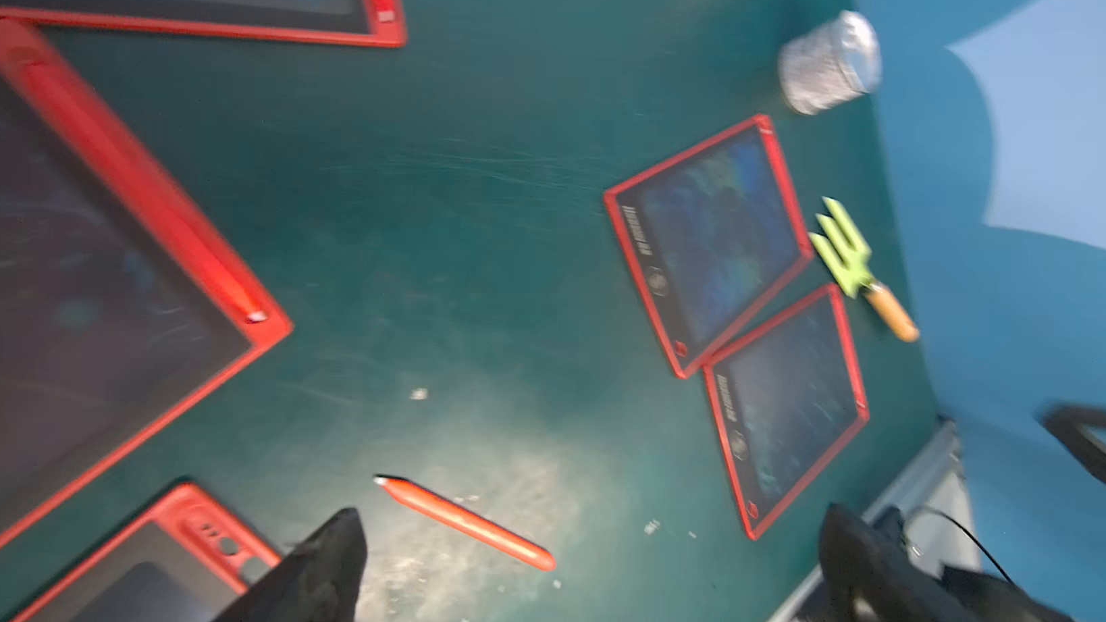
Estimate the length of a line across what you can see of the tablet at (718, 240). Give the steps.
Actual span: about 14.5 cm
Opposite edges: (682, 153), (750, 316)
Span in pixels = sqrt((750 - 682)^2 + (316 - 153)^2) = 177 px
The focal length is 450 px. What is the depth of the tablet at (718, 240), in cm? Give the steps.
Distance = focal length * actual span / span in pixels = 450 * 14.5 / 177 = 36.9 cm
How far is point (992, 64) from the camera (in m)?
0.52
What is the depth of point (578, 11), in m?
0.32
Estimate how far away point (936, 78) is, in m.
0.55
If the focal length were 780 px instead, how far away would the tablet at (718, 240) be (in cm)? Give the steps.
Distance = focal length * actual span / span in pixels = 780 * 14.5 / 177 = 63.9 cm
